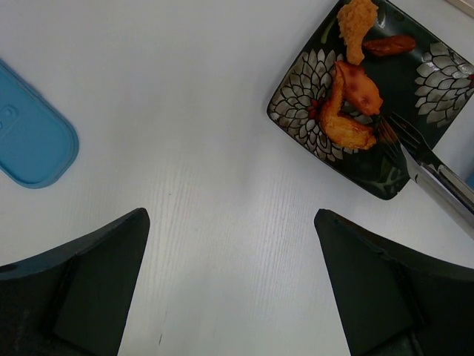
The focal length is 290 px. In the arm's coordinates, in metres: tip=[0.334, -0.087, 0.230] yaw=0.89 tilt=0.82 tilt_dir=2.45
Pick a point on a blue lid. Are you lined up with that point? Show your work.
Blue lid: at (38, 141)
Going straight down, the gripper lands at: (234, 188)
Offset right in the image ≈ -0.245 m
Offset up in the image ≈ 0.058 m
Image right, in the arm's axes = (cos(yaw), sin(yaw)) = (cos(0.89), sin(0.89)) = (0.629, 0.777)
Image up, in the arm's axes = (-sin(yaw), cos(yaw)) = (-0.777, 0.629)
Move = offset right · image right + offset up · image up = -0.245 · (0.629, 0.777) + 0.058 · (-0.777, 0.629) = (-0.199, -0.154) m
New position = tip + move = (0.334, -0.087) + (-0.199, -0.154) = (0.135, -0.241) m
Length of the move = √((-0.199)² + (-0.154)²) = 0.252 m
Lined up (within 0.02 m)? 0.252 ≥ 0.02, so no
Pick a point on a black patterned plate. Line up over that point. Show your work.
Black patterned plate: at (425, 84)
Going straight down, the gripper lands at: (234, 188)
Offset right in the image ≈ 0.233 m
Offset up in the image ≈ 0.131 m
Image right, in the arm's axes = (cos(yaw), sin(yaw)) = (cos(0.89), sin(0.89)) = (0.629, 0.777)
Image up, in the arm's axes = (-sin(yaw), cos(yaw)) = (-0.777, 0.629)
Move = offset right · image right + offset up · image up = 0.233 · (0.629, 0.777) + 0.131 · (-0.777, 0.629) = (0.045, 0.263) m
New position = tip + move = (0.334, -0.087) + (0.045, 0.263) = (0.379, 0.176) m
Length of the move = √(0.045² + 0.263²) = 0.267 m
Lined up before the move (within 0.02 m)? 0.267 ≥ 0.02, so no
